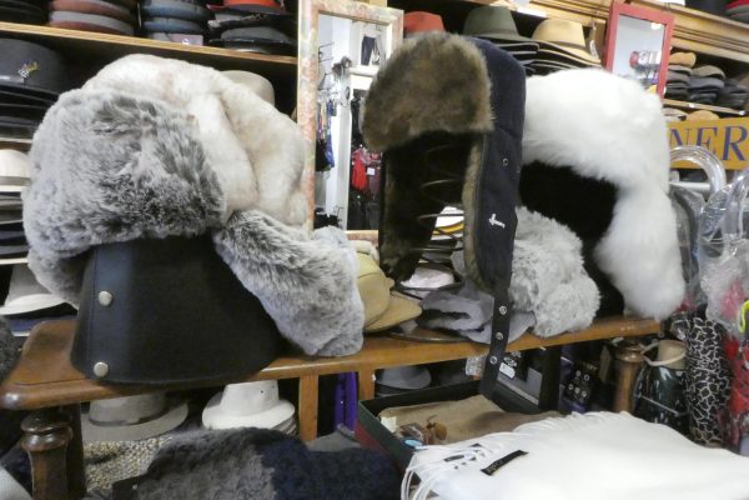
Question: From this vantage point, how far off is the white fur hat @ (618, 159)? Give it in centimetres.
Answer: Around 75.2 cm.

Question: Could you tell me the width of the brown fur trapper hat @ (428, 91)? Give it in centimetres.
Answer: Around 17.1 cm.

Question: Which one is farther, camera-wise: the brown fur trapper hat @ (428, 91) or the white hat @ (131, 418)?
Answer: The white hat.

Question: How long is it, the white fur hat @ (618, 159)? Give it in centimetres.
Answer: Around 36.2 cm.

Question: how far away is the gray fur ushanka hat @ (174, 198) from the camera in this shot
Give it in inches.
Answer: Around 20.3 in.

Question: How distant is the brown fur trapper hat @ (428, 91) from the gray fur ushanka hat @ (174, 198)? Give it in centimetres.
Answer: Around 34.9 cm.

